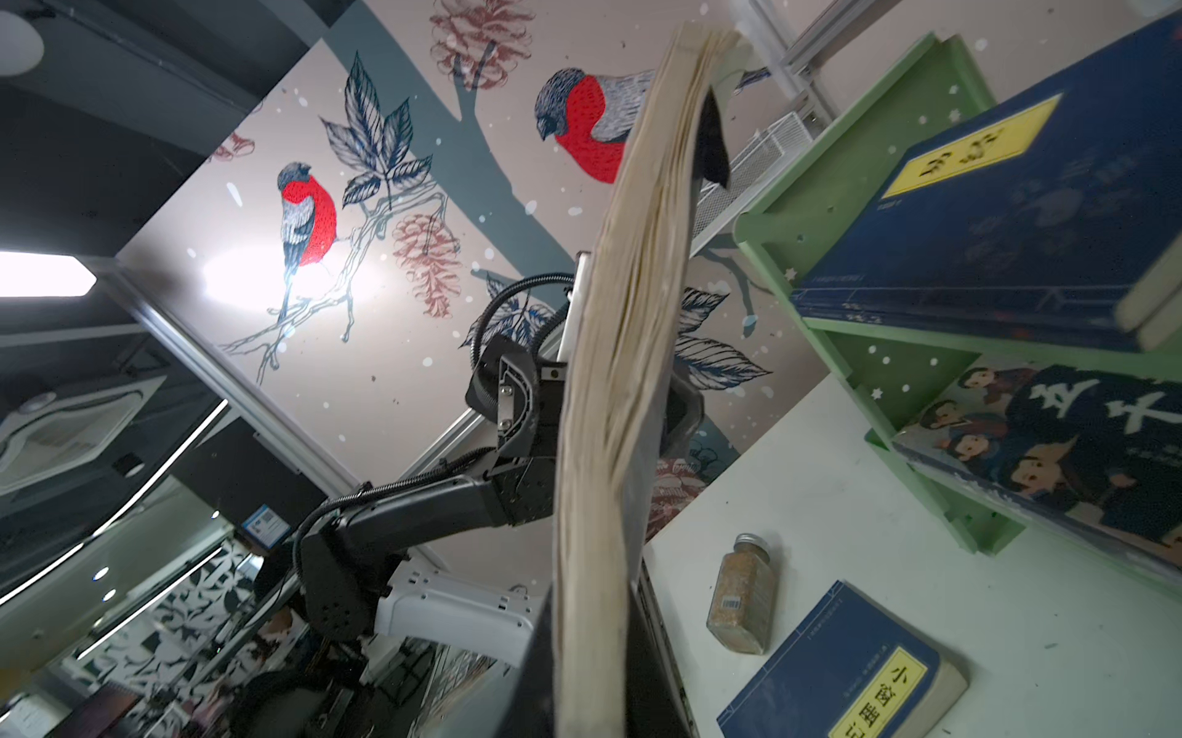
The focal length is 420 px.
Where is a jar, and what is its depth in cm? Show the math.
Position in the image: (745, 588)
Edge pixels: (715, 587), (773, 598)
Size in pixels = √((773 − 715)² + (598 − 587)²) = 59 px
True size ≈ 6.4 cm
Depth = focal length × true size / size in pixels = 420 × 6.4 / 59 = 45.6 cm
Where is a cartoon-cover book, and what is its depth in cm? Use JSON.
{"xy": [1056, 439], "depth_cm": 24.7}
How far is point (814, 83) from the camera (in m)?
0.68
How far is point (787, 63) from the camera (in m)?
0.67
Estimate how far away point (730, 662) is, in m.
0.46
